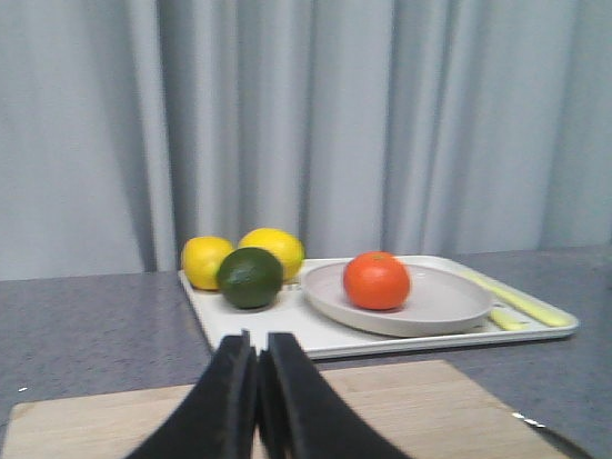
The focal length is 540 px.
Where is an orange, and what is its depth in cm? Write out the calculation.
Position in the image: (375, 280)
Edge pixels: (343, 280), (409, 280)
Size in pixels = 409 - 343 = 66 px
Real size ≈ 6.7 cm
Distance = focal length × real size / size in pixels = 540 × 6.7 / 66 = 54.8 cm
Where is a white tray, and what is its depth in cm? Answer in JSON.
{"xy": [324, 338], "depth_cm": 52.0}
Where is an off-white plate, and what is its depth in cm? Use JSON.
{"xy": [445, 302], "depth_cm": 62.6}
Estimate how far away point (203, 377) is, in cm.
10.0
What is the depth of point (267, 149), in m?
0.738
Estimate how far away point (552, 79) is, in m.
0.840
